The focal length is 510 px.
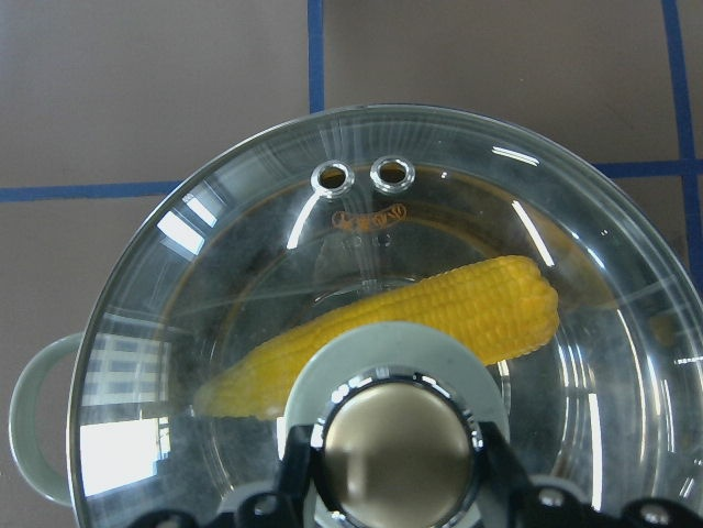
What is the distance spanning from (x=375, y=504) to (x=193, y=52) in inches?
12.71

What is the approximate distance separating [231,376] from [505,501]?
0.467 ft

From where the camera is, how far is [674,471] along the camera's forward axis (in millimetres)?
191

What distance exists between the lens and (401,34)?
34.4cm

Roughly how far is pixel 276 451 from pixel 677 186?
291 mm

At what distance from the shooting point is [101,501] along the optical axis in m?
0.190

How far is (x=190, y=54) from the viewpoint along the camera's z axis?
35.0cm

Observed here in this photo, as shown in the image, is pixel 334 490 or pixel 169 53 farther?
pixel 169 53

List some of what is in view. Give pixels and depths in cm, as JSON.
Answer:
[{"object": "beige knob", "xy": [394, 444], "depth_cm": 13.5}]

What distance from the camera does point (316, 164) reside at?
21.7 cm

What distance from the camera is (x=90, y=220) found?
0.341m

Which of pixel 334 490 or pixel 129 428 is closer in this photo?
pixel 334 490

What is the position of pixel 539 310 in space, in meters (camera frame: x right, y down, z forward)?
(0.080, 0.022, 0.222)

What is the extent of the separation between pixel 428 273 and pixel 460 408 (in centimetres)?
10.9

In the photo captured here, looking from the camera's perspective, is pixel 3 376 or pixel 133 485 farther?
pixel 3 376

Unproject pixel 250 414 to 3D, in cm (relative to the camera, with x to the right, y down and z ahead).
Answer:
(-4.8, 6.8, 22.7)

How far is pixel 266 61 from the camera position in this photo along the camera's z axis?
1.137 feet

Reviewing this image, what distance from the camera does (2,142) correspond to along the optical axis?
35.1 centimetres
